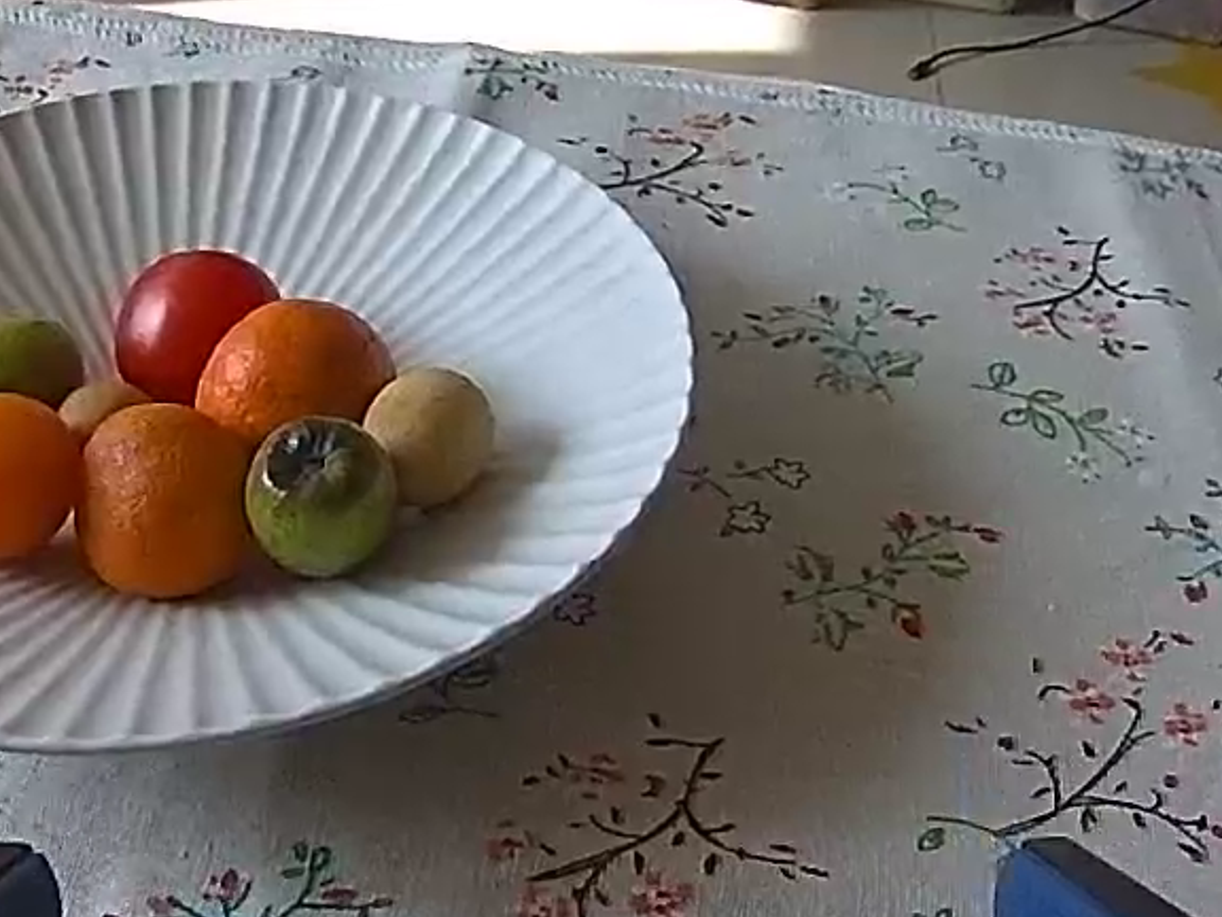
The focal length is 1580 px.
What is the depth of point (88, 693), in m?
0.253
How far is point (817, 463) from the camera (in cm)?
34.8
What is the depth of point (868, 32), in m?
1.225
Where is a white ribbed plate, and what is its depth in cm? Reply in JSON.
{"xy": [461, 240], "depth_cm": 35.9}
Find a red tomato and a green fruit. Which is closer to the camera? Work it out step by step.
Red tomato: at (191, 300), depth ≈ 32.8 cm
Green fruit: at (321, 491), depth ≈ 27.2 cm
Compare the depths: 27.2 < 32.8
Answer: green fruit
